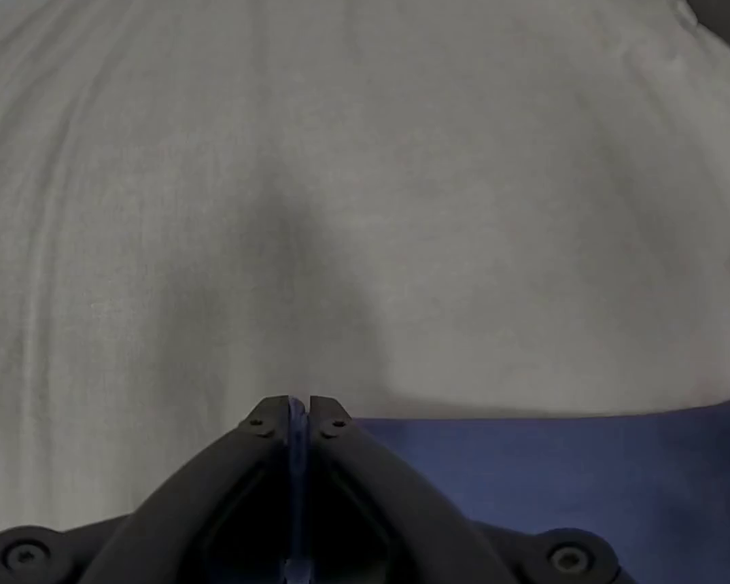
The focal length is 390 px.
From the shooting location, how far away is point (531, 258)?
0.211 metres

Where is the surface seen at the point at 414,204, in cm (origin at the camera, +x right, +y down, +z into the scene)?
(2.9, -4.8, 21.1)

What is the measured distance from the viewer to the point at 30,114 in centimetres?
19.5

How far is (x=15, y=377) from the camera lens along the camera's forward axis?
0.130 m

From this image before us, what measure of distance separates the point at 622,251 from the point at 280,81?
0.267 m

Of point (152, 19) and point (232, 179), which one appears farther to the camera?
point (152, 19)

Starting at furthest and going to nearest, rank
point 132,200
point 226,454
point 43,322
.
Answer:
point 132,200, point 43,322, point 226,454

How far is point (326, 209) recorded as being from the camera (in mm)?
200

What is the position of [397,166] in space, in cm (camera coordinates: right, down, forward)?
(2.1, -7.3, 22.1)

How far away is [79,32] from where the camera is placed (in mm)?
252

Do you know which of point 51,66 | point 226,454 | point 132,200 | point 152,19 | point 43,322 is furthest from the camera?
point 152,19

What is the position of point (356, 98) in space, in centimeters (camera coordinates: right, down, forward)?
(-0.3, -13.2, 24.3)

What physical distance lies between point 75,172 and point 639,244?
0.379 metres

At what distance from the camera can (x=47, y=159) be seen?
0.181 meters

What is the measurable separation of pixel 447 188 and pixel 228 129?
140 millimetres

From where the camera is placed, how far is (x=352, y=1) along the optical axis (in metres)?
0.320

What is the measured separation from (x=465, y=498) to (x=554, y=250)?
0.481 ft

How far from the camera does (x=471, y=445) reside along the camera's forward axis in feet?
0.522

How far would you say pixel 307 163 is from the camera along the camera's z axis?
0.211m

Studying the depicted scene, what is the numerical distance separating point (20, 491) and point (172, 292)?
126 millimetres

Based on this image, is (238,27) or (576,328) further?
(238,27)

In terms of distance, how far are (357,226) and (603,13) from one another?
2.081ft

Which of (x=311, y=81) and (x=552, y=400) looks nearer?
(x=552, y=400)
